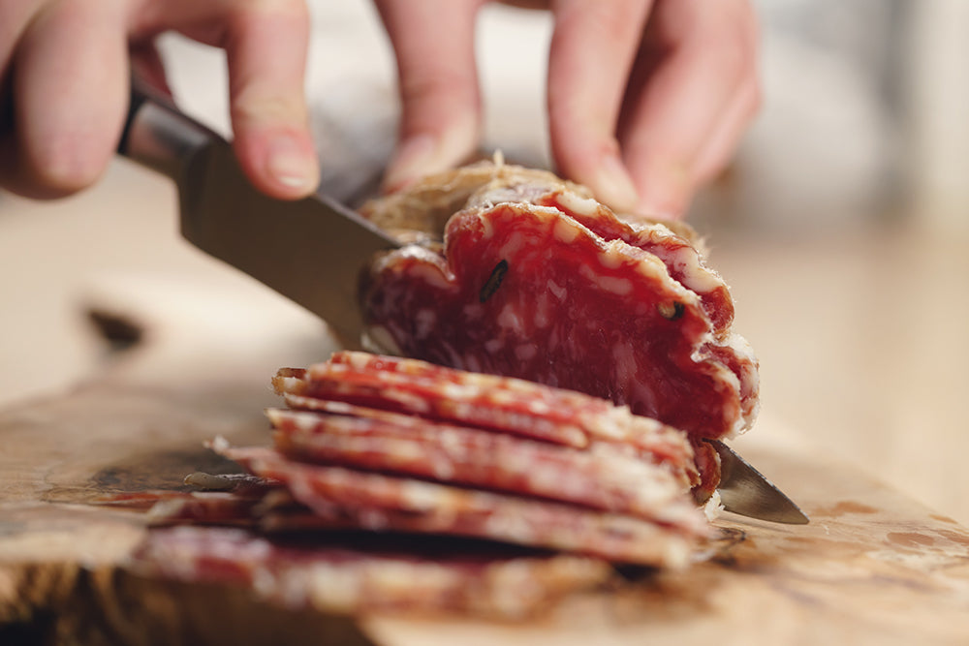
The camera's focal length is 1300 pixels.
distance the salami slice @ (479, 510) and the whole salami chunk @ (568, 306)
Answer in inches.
2.6 inches
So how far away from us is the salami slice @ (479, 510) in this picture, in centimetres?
19.4 centimetres
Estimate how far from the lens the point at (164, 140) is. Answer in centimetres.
29.6 centimetres
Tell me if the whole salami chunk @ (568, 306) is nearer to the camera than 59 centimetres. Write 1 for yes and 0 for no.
1
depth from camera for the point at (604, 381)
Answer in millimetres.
251 millimetres
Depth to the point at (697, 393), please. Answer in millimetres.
240 millimetres
